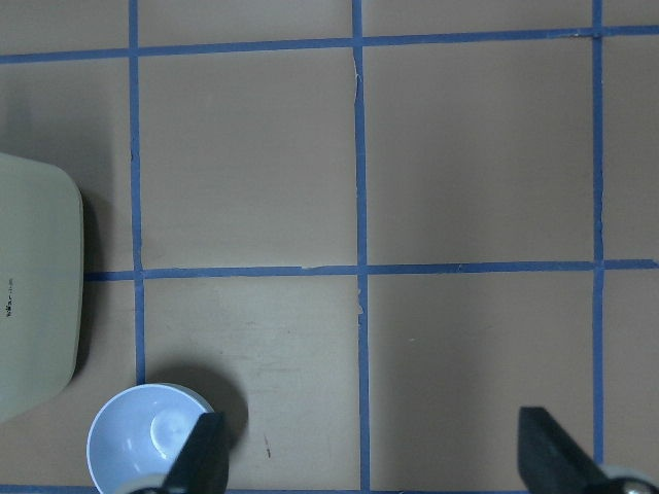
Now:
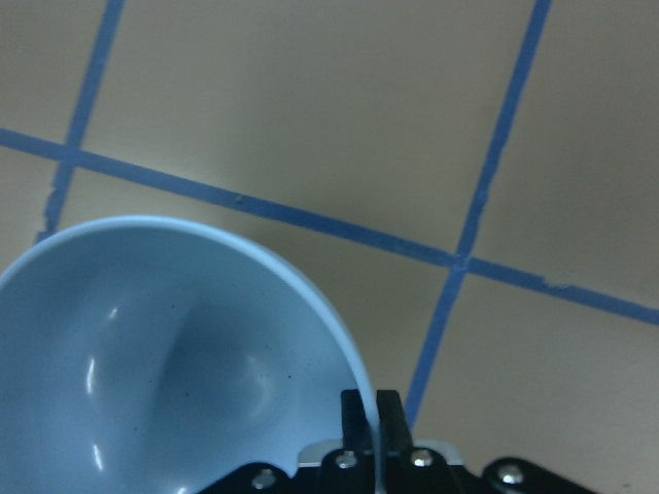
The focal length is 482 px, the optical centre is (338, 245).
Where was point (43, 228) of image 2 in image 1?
[361, 312]
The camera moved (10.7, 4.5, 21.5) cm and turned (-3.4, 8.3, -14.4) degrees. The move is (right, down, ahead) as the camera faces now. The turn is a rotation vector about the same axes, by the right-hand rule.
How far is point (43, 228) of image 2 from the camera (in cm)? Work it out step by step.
Match in image 1: (361, 312)
Lens distortion: small
Without the rotation = (361, 312) rotated by (3.4, -8.3, 14.4) degrees = (278, 278)
Shift in x = 278 − 43 = 235 px
Pixels from centre = 278 − 338 = -60 px
Depth = (focal length × move right − pixels from centre × move ahead) ÷ shift = (482 × 10.7 − (-60) × 21.5) ÷ 235 = (5157.4 − (-1290)) ÷ 235 = 6447.4 ÷ 235 = 27.4 cm
